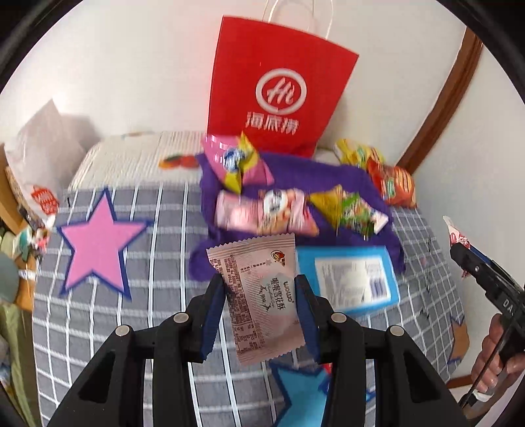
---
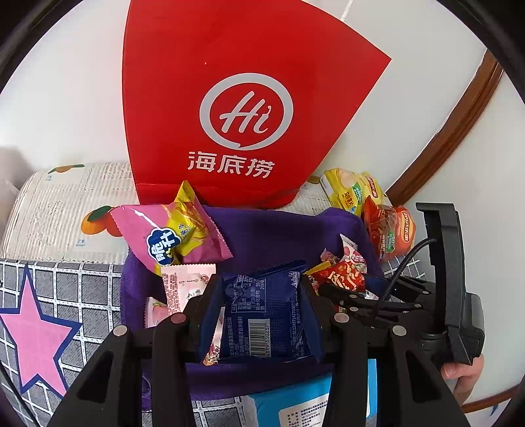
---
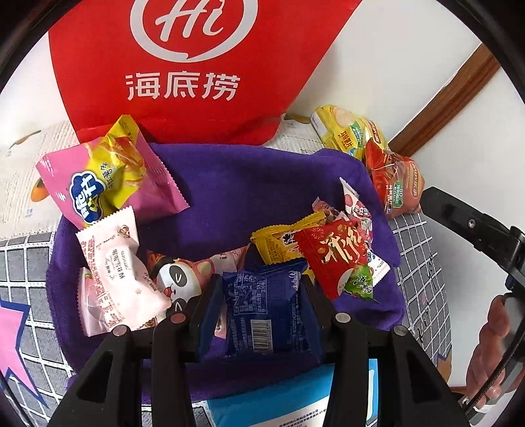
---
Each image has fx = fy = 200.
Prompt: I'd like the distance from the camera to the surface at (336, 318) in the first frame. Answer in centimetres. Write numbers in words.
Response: Seven centimetres

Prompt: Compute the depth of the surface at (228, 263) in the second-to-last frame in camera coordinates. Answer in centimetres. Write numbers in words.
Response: Twenty-four centimetres

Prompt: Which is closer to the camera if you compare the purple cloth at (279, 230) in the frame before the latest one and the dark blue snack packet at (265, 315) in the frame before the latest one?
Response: The dark blue snack packet

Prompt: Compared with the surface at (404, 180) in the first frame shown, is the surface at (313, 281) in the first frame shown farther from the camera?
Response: No

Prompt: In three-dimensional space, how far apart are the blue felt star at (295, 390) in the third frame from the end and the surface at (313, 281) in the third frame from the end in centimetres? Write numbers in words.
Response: Fourteen centimetres

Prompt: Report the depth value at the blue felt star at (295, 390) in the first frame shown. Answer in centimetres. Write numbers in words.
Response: Eighteen centimetres

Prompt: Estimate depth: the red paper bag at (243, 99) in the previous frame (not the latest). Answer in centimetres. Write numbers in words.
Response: Fourteen centimetres

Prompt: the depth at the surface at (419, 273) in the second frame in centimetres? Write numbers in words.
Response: Thirty-eight centimetres

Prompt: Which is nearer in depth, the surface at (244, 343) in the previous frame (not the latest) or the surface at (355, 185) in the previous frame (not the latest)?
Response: The surface at (244, 343) in the previous frame (not the latest)

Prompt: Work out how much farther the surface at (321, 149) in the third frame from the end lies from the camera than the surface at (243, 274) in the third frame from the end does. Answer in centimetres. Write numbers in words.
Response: Thirty-eight centimetres

